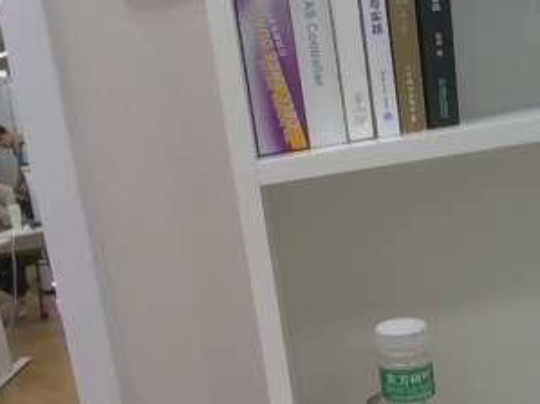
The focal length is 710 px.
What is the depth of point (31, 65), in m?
0.78
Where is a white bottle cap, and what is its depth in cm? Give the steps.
Location: (401, 336)
Edges: (376, 338), (427, 338)
Size in the image = 427 − 376 = 51 px
Actual size ≈ 3.7 cm
Distance = focal length × actual size ÷ size in the image = 710 × 3.7 ÷ 51 = 51.5 cm
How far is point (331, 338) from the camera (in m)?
0.80
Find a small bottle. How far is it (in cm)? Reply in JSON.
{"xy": [405, 395], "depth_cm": 54.1}
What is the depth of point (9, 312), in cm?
502.6
